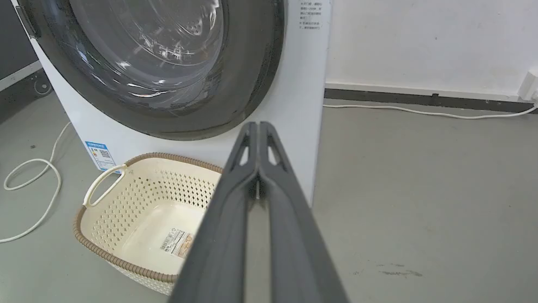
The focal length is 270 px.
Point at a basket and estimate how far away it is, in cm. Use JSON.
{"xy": [161, 158], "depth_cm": 63.1}
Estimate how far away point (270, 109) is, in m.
0.491
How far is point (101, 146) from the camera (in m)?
0.703
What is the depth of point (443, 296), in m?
0.482
